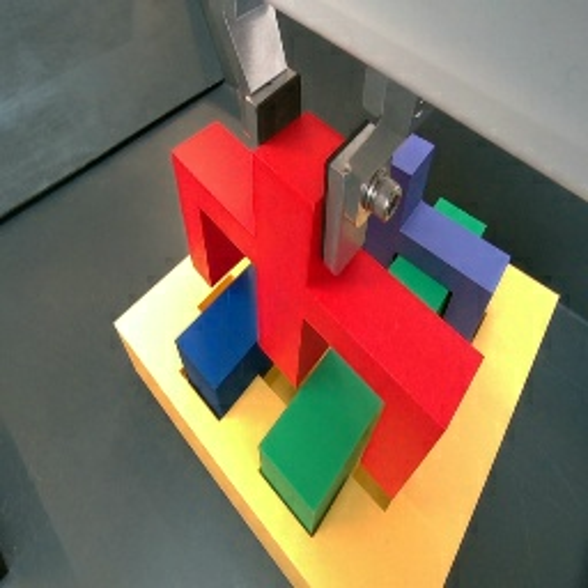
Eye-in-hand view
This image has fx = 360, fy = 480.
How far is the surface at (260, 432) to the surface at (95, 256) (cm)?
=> Estimated: 24.5 cm.
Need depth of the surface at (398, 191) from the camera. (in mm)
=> 113 mm from the camera.
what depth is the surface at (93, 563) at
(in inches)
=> About 8.9 in.
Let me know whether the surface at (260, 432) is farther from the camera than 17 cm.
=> Yes.
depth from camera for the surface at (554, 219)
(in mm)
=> The camera is 305 mm from the surface at (554, 219).
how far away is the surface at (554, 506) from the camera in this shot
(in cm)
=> It's 24.2 cm away.
